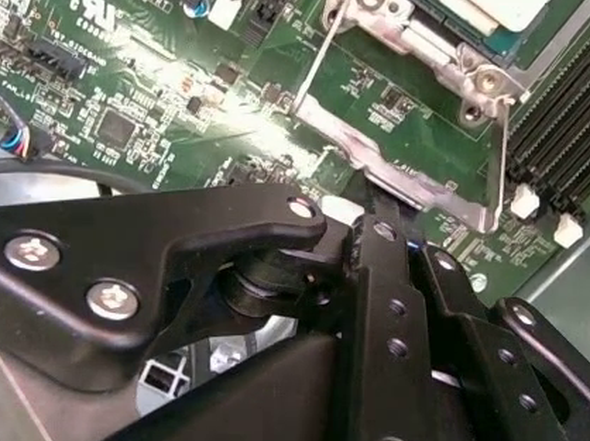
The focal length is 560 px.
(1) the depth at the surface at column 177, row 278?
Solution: 9 cm.
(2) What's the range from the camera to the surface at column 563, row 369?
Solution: 10 cm.
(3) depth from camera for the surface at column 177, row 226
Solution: 9 cm.
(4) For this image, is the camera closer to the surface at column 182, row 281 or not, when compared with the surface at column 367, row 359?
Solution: No.
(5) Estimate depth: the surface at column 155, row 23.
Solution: 19 cm.
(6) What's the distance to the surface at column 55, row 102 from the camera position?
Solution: 20 cm.
